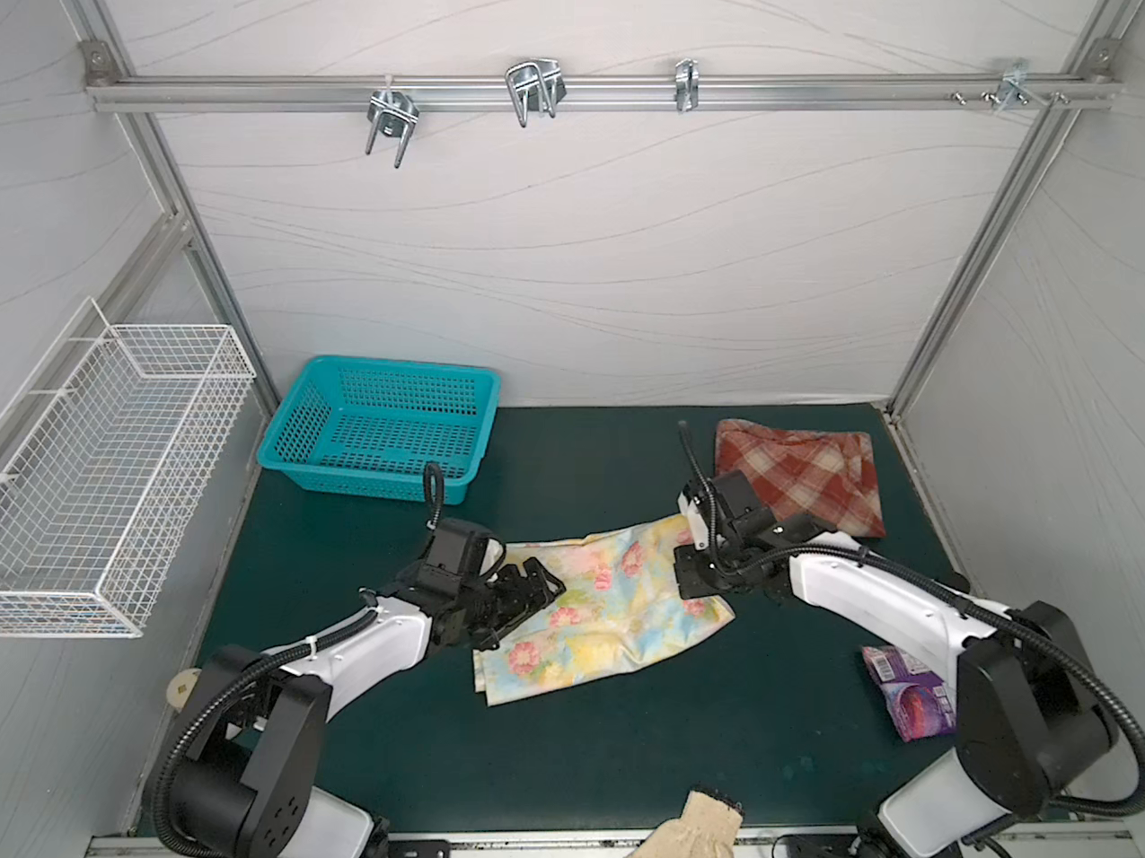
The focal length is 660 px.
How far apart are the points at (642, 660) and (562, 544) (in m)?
0.224
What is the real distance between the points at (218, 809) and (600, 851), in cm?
49.0
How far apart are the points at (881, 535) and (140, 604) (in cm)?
99.9
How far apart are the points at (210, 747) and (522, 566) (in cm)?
44.0
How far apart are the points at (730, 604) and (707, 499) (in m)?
0.235
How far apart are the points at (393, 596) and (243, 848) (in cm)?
26.4
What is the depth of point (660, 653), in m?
0.883
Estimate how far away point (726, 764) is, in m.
0.840
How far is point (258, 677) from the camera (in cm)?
48.4
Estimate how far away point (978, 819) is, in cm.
54.5
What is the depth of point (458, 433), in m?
1.205
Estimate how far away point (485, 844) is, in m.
0.783
